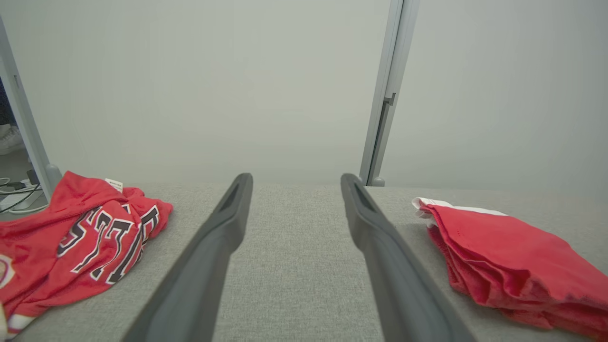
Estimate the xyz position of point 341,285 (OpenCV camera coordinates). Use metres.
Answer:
(0.037, 0.118, 0.228)

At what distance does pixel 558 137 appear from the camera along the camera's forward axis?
2.294ft

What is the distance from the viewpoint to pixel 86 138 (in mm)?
641

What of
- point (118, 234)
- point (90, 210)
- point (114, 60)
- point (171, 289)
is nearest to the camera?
point (171, 289)

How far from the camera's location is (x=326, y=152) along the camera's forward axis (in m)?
0.69

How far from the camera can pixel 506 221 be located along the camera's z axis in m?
0.26

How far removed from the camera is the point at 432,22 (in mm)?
560

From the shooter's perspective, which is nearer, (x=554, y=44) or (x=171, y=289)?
(x=171, y=289)

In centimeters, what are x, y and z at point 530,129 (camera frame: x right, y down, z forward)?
(69.3, -11.2, 68.5)

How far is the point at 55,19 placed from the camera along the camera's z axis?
51.4 centimetres

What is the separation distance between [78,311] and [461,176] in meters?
0.90

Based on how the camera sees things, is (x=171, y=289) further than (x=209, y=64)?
No

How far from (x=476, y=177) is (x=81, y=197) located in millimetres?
954

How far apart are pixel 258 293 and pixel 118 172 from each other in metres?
0.71

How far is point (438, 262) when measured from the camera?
261 millimetres

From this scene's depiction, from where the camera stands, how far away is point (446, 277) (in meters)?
0.24

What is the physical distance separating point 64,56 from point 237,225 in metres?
0.80

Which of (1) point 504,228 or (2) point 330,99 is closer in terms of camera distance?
(1) point 504,228

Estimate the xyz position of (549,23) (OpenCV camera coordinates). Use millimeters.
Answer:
(644, -374, 563)

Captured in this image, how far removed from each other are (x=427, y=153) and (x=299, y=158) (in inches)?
15.45

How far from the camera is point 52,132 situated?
2.061ft

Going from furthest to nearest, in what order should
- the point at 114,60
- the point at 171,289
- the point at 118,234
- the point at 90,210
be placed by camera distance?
the point at 114,60
the point at 90,210
the point at 118,234
the point at 171,289

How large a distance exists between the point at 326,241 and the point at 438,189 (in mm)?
294
